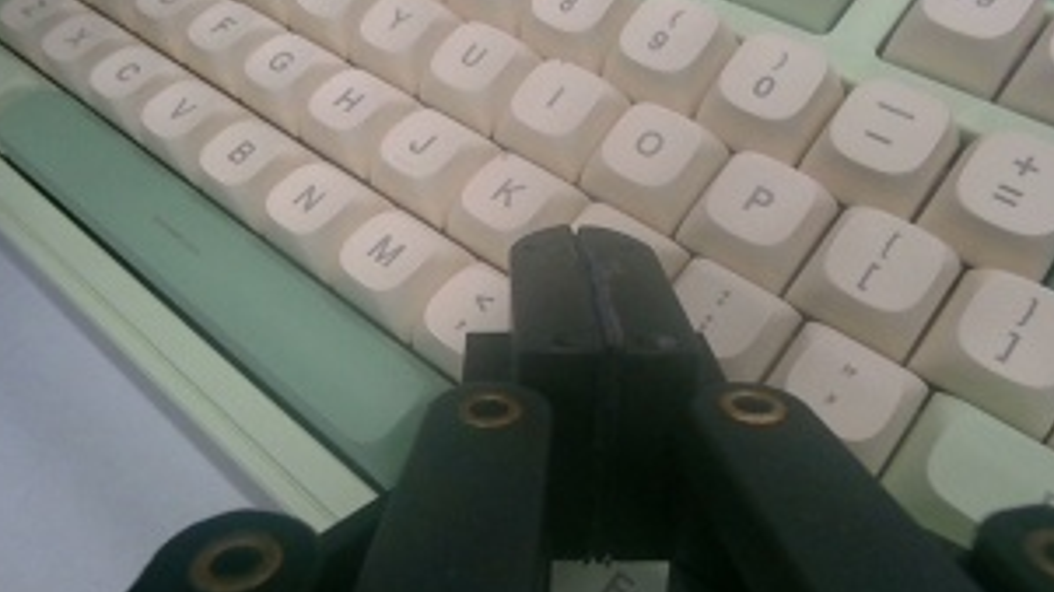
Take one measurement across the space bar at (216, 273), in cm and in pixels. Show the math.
Physical size ≈ 1.8 cm
Endpoints: (182, 318), (248, 232)
Size in pixels = √((248 - 182)² + (318 - 232)²) = 108 px
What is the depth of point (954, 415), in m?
0.094
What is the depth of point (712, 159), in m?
0.117
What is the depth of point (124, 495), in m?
0.140
